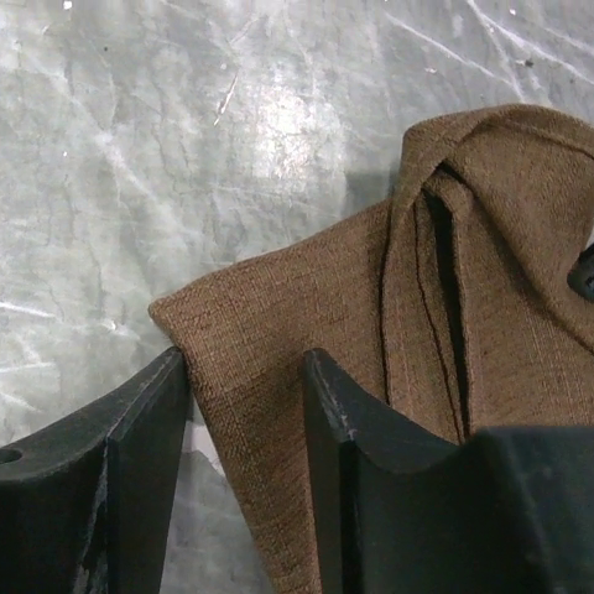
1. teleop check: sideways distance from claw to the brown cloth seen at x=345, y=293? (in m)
Should be 0.030 metres to the right.
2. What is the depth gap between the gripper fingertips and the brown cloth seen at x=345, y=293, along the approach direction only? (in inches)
It's 1.0 inches.
